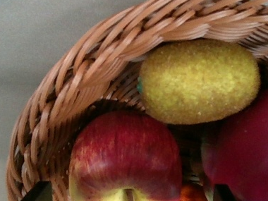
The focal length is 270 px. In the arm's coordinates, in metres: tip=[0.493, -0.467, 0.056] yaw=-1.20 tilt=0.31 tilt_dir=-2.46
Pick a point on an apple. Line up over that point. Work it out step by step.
Apple: at (125, 171)
Where the gripper would land: (133, 199)
Error right in the picture ≈ -0.004 m
Error up in the picture ≈ 0.029 m
Picture right, in the arm's axes = (cos(yaw), sin(yaw)) = (cos(-1.20), sin(-1.20)) = (0.362, -0.932)
Picture up, in the arm's axes = (-sin(yaw), cos(yaw)) = (0.932, 0.362)
Move = error right × picture right + error up × picture up = -0.004 × (0.362, -0.932) + 0.029 × (0.932, 0.362) = (0.026, 0.014) m
Goal = tip + move = (0.493, -0.467) + (0.026, 0.014) = (0.519, -0.453) m
Length of the move = √(0.026² + 0.014²) = 0.030 m
Lined up already (within 0.02 m)? 0.030 ≥ 0.02, so no
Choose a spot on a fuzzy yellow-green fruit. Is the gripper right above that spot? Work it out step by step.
Fuzzy yellow-green fruit: at (198, 80)
Where the gripper would land: (133, 199)
Error right in the picture ≈ 0.033 m
Error up in the picture ≈ 0.076 m
Picture right, in the arm's axes = (cos(yaw), sin(yaw)) = (cos(-1.20), sin(-1.20)) = (0.362, -0.932)
Picture up, in the arm's axes = (-sin(yaw), cos(yaw)) = (0.932, 0.362)
Move = error right × picture right + error up × picture up = 0.033 × (0.362, -0.932) + 0.076 × (0.932, 0.362) = (0.083, -0.003) m
Goal = tip + move = (0.493, -0.467) + (0.083, -0.003) = (0.576, -0.470) m
Length of the move = √(0.083² + (-0.003)²) = 0.083 m
Lined up (within 0.02 m)? 0.083 ≥ 0.02, so no
